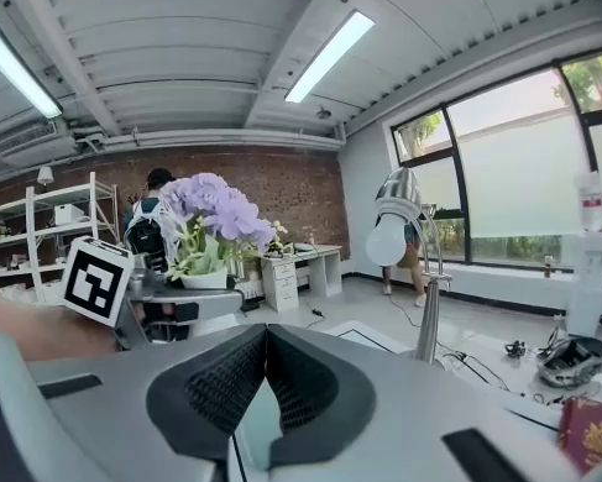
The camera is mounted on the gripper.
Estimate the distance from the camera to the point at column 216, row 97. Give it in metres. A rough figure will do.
That's 1.9 m.
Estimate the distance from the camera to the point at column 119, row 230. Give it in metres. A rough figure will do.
That's 1.9 m.
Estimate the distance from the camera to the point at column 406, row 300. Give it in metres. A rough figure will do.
That's 2.4 m.
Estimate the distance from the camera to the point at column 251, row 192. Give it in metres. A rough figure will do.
That's 2.8 m.
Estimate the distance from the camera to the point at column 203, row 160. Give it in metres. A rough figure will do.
That's 2.4 m.
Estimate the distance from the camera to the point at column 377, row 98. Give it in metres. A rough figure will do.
That's 2.4 m.
